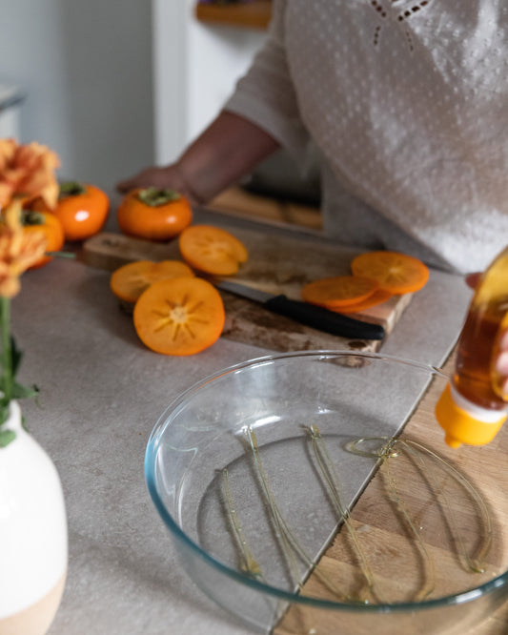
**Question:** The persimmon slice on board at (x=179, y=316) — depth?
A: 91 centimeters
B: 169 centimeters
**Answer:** A: 91 centimeters

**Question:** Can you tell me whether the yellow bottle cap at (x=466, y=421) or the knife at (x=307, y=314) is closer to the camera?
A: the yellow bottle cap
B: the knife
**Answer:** A: the yellow bottle cap

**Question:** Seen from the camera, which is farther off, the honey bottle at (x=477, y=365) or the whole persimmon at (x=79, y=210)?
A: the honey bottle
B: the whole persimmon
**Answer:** B: the whole persimmon

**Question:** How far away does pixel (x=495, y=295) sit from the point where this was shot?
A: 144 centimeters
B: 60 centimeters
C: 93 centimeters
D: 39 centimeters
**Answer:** B: 60 centimeters

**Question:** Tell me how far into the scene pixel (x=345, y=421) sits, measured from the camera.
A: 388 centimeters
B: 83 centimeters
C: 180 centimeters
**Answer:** B: 83 centimeters

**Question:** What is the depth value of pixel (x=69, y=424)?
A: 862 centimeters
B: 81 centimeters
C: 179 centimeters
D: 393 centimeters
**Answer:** B: 81 centimeters

